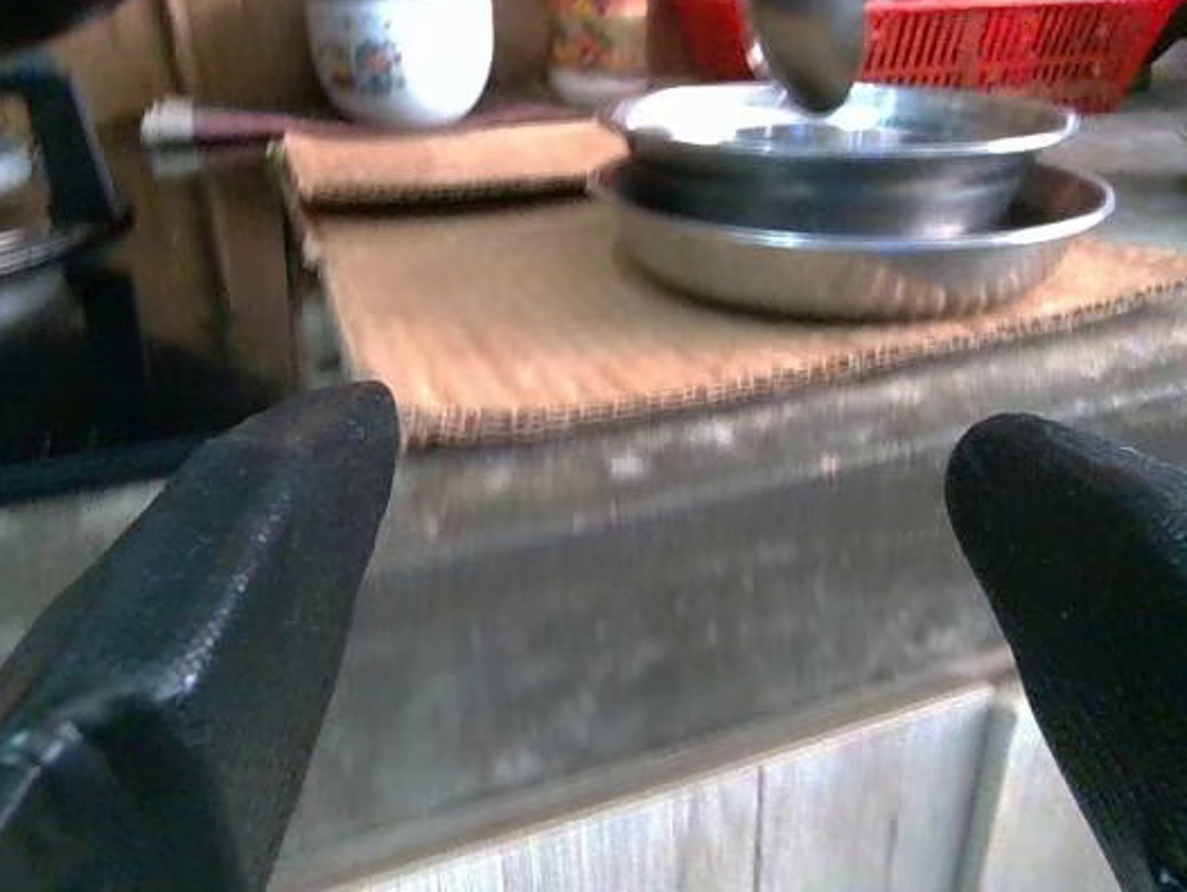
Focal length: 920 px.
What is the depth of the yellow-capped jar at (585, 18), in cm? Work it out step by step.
Real size ≈ 6.9 cm
Edges: (551, 18), (648, 18)
Apparent size = 648 − 551 = 97 px
Depth = focal length × real size / apparent size = 920 × 6.9 / 97 = 65.4 cm
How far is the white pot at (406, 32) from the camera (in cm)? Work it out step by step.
Real size ≈ 11.6 cm
Edges: (310, 32), (493, 32)
Apparent size = 493 − 310 = 183 px
Depth = focal length × real size / apparent size = 920 × 11.6 / 183 = 58.3 cm
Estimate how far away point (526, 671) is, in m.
0.205
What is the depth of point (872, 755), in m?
0.263
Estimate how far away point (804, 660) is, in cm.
23.7
